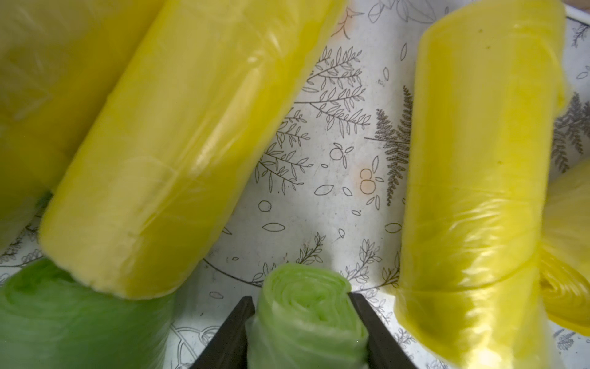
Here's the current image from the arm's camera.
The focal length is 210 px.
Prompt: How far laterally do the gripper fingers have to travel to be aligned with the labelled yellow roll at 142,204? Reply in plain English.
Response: Maybe 44 mm to the left.

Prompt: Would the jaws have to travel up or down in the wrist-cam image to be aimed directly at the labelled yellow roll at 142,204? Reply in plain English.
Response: Nudge it up.

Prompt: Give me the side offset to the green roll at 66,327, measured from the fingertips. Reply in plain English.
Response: 64 mm to the left, roughly.

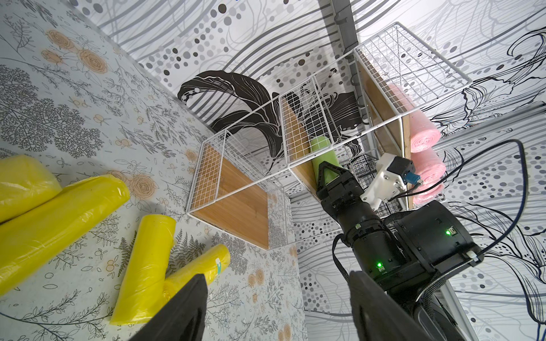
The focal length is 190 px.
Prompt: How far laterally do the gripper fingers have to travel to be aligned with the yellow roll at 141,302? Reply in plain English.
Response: Maybe 170 mm to the left.

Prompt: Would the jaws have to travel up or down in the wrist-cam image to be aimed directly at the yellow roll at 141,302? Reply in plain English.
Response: Nudge it down.

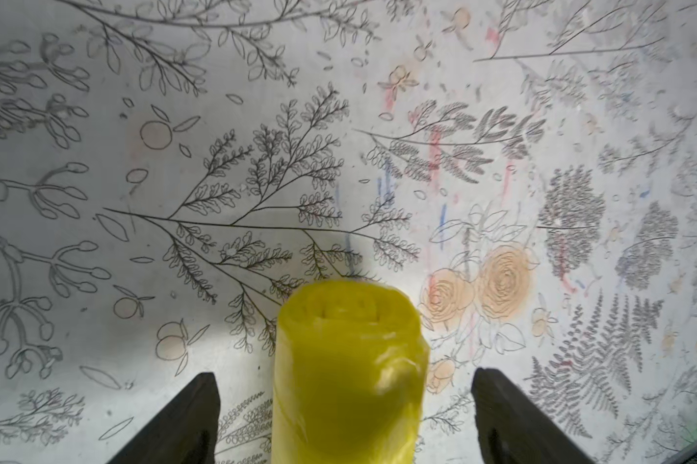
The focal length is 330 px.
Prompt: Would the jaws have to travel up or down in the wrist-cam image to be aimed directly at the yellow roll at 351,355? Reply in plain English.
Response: Nudge it up.

